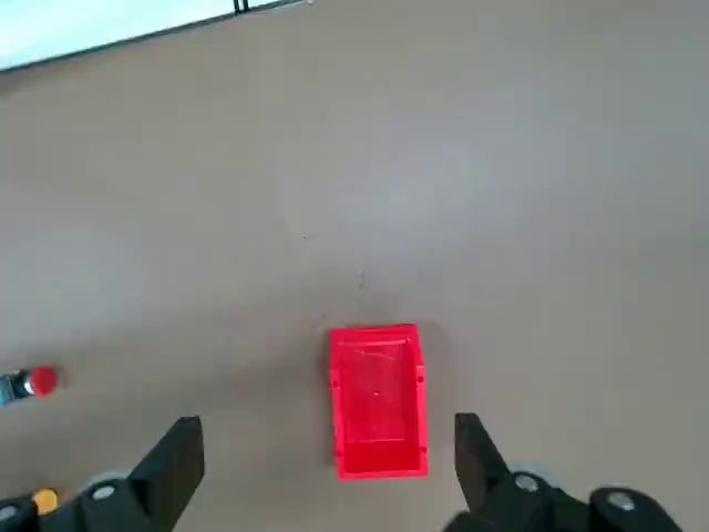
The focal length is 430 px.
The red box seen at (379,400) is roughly 11.1 cm across.
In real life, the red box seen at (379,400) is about 18.2 cm long.
